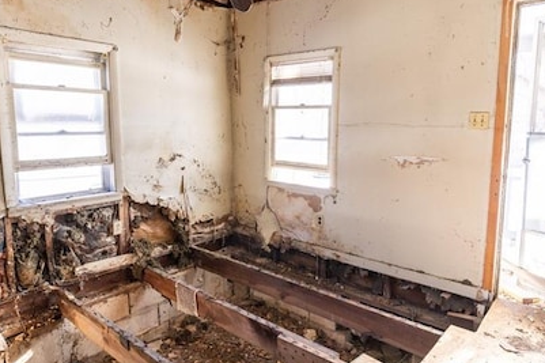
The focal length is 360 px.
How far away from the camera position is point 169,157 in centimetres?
371

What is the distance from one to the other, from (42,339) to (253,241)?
6.82 ft

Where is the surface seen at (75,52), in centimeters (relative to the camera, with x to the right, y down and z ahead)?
(-165, -109, 304)

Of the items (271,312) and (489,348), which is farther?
(271,312)

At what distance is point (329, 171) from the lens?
3369mm

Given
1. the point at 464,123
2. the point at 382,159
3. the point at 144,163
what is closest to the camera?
the point at 464,123

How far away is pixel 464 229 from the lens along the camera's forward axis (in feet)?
8.44

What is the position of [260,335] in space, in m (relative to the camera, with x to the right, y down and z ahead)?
(-0.07, 0.94, 2.24)

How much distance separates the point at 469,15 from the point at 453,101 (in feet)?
1.89

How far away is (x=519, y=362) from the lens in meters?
1.92

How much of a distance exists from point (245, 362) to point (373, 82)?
2.55 meters

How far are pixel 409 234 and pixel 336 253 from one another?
0.75m

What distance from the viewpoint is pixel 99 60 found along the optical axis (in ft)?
10.5

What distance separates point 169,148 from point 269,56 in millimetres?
1401

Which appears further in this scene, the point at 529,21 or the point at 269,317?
the point at 269,317

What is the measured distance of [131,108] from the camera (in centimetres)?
336

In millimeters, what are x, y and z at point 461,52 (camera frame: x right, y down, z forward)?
(1309, -896, 2446)

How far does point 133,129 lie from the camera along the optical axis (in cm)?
341

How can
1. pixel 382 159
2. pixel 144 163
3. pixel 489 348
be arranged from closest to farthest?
pixel 489 348, pixel 382 159, pixel 144 163

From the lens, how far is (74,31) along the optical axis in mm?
2952

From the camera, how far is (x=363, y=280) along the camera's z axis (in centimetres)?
329

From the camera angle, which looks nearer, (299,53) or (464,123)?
(464,123)

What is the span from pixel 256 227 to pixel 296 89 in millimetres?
1589
